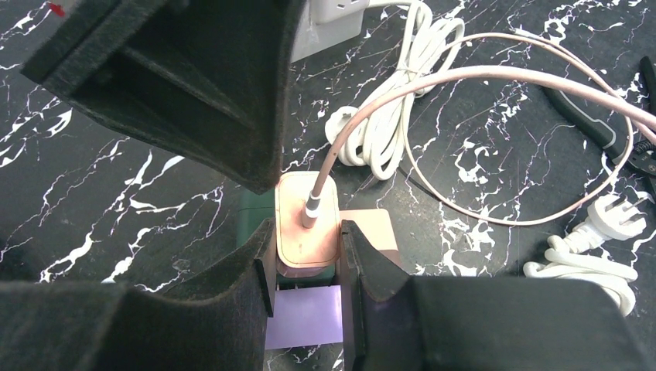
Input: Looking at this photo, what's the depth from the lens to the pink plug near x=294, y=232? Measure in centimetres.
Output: 13.8 centimetres
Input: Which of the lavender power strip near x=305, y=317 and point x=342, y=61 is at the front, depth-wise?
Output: The lavender power strip near x=305, y=317
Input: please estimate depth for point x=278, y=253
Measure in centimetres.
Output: 13.4 centimetres
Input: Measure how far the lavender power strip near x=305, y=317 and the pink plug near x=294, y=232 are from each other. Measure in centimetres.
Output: 6.7 centimetres
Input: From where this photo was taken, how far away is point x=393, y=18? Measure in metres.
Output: 0.343 metres
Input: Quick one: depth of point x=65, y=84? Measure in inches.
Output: 3.2 inches
